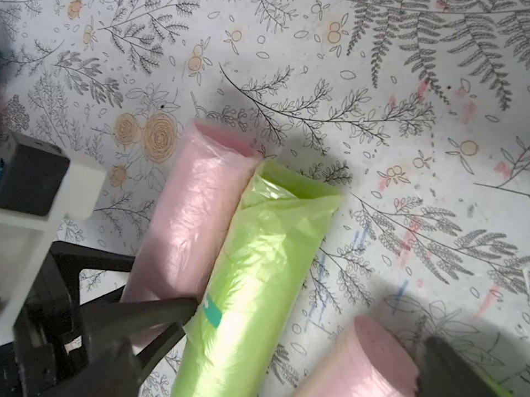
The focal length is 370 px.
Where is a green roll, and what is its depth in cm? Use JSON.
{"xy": [288, 205], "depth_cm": 20.9}
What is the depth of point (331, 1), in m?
0.251
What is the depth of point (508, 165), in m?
0.199
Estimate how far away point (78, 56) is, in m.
0.366
